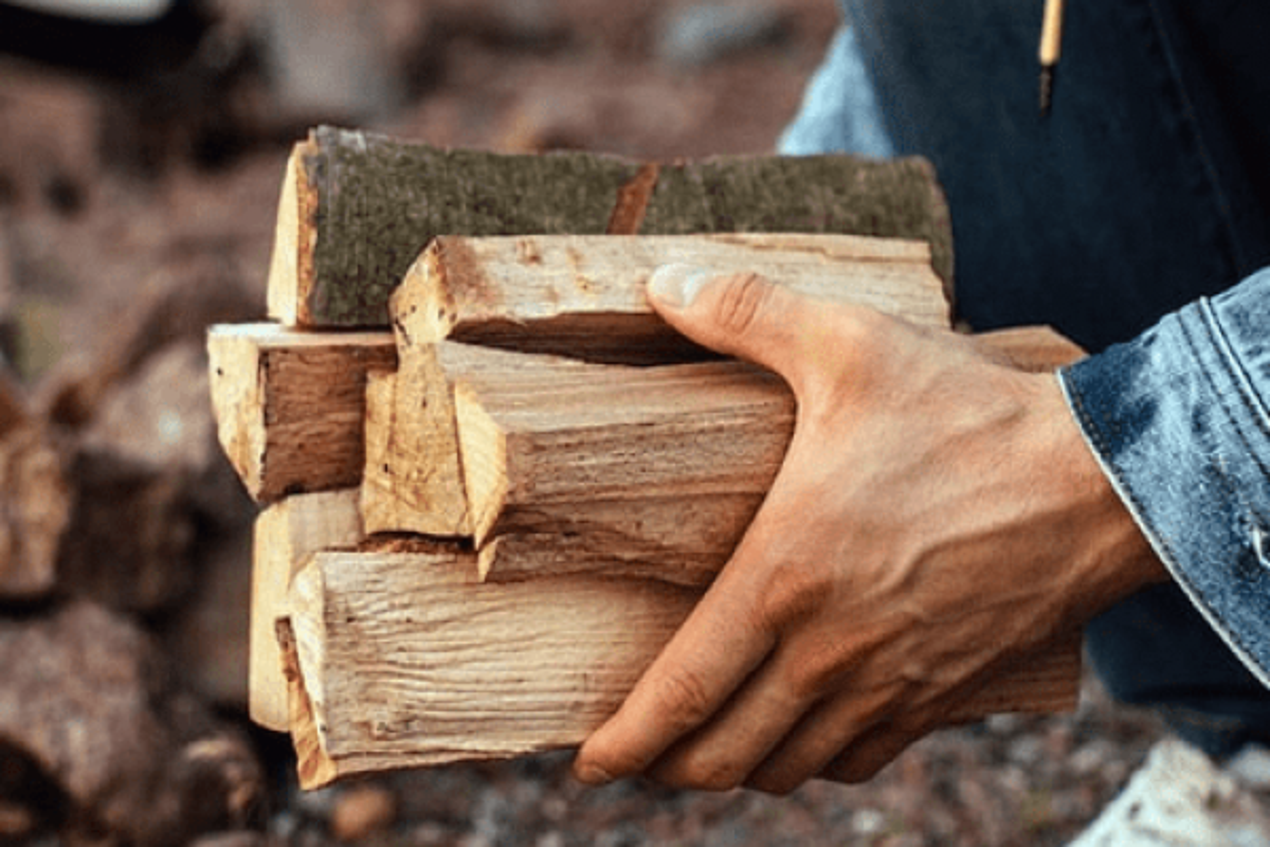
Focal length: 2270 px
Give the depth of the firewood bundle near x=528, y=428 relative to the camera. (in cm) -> about 63.1 cm
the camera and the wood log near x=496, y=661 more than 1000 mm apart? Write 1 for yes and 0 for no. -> 0
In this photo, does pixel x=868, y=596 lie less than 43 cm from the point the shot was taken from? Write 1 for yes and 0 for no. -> 0
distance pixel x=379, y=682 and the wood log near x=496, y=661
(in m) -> about 0.036 m
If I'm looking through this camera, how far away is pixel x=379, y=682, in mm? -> about 652 mm
